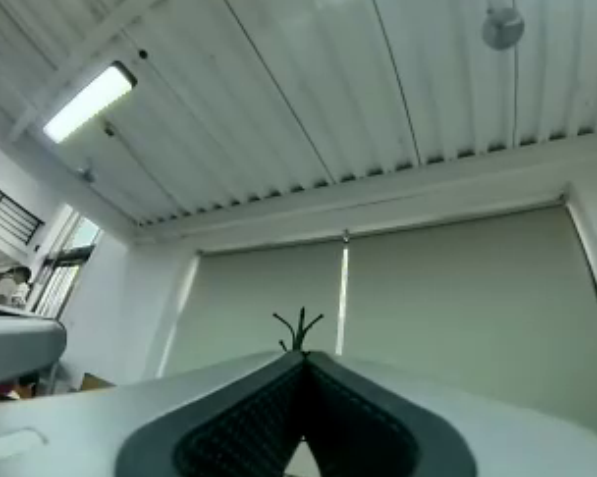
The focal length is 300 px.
Ranking the spot at pixel x=203, y=158 and the spot at pixel x=368, y=350 by distance from the camera, which comes out farther?
spot at pixel x=203, y=158
checking depth order, the spot at pixel x=108, y=79 or the spot at pixel x=142, y=59 nearer the camera?
spot at pixel x=108, y=79
is the spot at pixel x=287, y=317 further away than 4 meters from cam
(yes/no)
no
What's the camera's distance to the spot at pixel x=393, y=328, in meters? No need to be exact.
1.9
